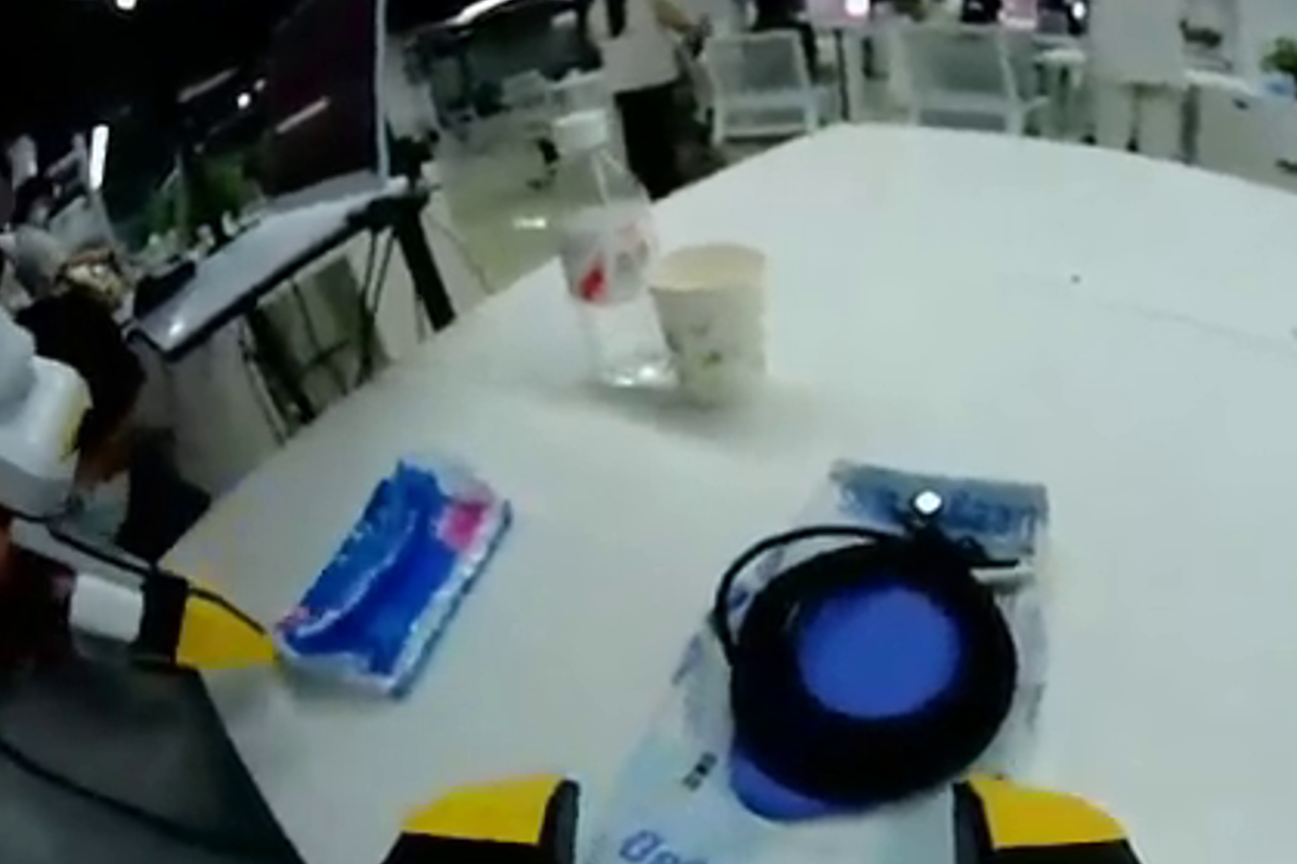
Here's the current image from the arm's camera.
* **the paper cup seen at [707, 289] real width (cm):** 5.5
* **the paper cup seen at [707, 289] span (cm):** 9.4
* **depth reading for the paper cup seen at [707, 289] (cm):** 33.5
